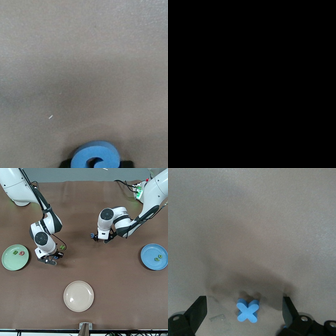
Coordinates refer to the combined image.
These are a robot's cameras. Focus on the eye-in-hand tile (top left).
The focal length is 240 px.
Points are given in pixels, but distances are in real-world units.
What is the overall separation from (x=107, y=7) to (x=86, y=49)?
0.027 meters

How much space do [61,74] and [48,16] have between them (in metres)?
0.035

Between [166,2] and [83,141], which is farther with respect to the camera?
[83,141]

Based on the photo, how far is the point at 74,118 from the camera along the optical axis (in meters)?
0.152

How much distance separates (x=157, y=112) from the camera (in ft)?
0.475

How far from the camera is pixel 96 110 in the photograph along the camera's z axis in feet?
0.489

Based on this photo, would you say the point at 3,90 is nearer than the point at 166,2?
No

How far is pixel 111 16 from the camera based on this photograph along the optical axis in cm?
13.8

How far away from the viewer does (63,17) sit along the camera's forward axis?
14.1cm

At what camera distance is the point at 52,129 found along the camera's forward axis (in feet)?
0.507

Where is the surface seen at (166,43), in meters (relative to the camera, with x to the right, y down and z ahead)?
(0.049, -0.024, 0.137)

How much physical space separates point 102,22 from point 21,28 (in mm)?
48

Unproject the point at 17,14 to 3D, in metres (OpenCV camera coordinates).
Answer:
(-0.038, -0.041, 0.144)

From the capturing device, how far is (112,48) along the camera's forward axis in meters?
0.141

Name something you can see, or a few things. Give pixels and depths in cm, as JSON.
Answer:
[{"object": "blue round letter", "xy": [95, 166], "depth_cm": 14.8}]

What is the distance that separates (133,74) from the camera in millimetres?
142

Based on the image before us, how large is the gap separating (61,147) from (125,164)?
43 millimetres
